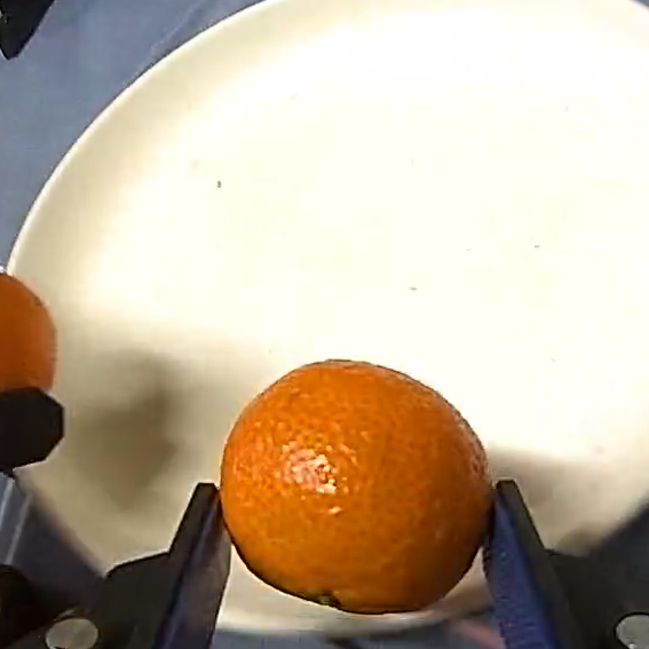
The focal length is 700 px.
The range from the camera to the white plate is 229 mm.
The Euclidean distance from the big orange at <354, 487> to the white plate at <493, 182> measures 155 mm.
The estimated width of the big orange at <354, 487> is 42 mm.
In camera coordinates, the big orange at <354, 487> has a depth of 98 mm.
